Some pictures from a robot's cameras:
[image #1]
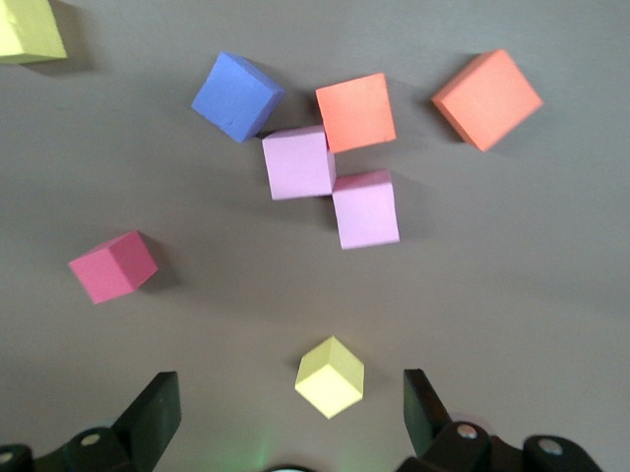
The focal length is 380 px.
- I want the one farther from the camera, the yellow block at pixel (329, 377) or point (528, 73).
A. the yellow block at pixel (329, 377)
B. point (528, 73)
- A.
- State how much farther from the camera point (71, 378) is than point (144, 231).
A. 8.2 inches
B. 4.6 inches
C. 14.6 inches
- B.
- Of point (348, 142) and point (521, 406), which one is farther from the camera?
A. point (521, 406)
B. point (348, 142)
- A.
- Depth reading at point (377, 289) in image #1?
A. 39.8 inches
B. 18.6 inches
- B.
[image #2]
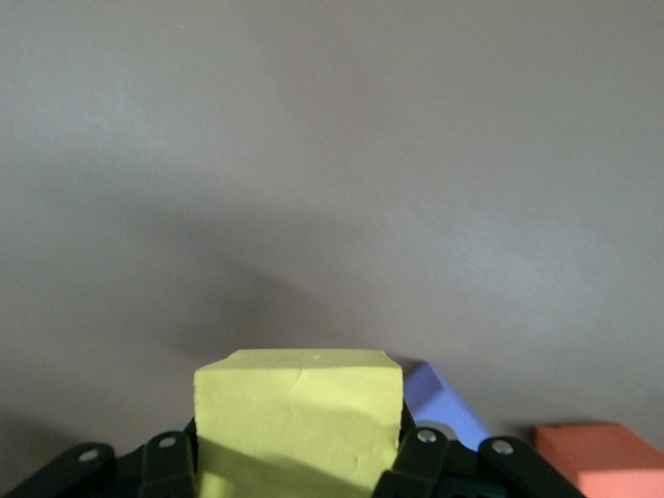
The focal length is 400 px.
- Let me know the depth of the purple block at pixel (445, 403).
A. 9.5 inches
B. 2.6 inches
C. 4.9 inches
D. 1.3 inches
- A.
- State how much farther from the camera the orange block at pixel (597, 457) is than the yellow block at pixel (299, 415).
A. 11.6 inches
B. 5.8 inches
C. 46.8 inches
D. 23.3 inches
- B.
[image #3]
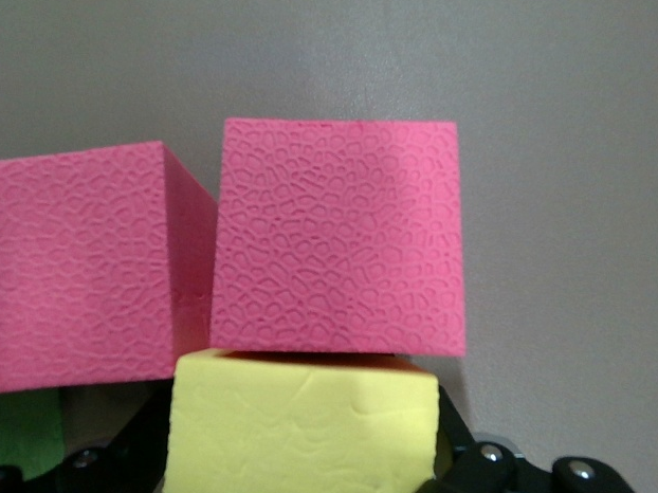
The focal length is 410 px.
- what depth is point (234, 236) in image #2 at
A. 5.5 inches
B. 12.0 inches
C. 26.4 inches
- B.
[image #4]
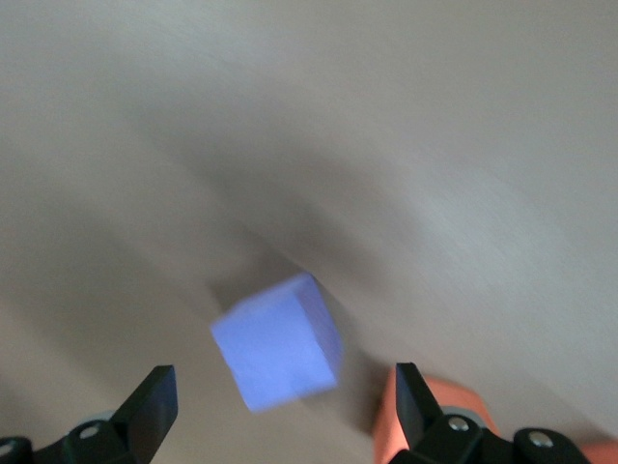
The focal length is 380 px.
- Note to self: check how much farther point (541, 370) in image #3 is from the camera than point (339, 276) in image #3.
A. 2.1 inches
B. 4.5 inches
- A.
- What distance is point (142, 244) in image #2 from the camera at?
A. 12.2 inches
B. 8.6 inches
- A.
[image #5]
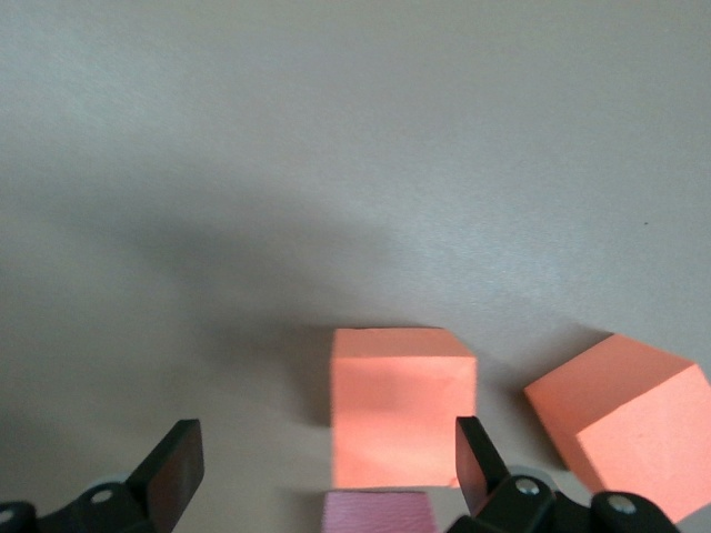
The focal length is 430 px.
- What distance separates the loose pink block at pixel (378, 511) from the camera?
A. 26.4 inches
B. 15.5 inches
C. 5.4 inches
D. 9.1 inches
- D.
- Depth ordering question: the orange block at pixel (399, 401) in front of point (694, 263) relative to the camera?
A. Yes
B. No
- A.
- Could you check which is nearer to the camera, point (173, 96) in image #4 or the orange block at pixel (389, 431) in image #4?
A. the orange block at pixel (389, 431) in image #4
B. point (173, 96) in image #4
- A.
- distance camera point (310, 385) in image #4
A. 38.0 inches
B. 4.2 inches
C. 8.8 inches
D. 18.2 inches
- C.
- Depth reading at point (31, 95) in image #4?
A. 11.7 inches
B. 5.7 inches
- A.
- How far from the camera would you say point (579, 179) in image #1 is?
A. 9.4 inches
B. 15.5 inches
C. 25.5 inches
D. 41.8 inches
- B.
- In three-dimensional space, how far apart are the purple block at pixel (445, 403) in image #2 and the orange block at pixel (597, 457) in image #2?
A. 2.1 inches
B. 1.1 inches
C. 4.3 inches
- C.
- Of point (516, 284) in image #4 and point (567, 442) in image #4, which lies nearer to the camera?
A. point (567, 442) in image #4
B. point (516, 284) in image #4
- A.
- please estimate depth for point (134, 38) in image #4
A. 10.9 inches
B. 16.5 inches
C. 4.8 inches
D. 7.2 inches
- A.
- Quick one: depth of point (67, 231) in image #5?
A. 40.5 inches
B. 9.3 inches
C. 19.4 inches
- B.
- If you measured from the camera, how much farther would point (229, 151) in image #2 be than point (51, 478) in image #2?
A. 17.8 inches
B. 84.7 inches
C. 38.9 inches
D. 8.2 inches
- D.
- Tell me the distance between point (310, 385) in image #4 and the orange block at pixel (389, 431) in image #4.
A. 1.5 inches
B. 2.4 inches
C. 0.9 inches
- B.
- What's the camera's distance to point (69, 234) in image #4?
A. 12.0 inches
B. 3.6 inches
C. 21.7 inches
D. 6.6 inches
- A.
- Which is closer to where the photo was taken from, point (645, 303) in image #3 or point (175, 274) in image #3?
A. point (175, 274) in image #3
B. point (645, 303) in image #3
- A.
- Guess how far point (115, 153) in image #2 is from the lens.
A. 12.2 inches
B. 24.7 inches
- A.
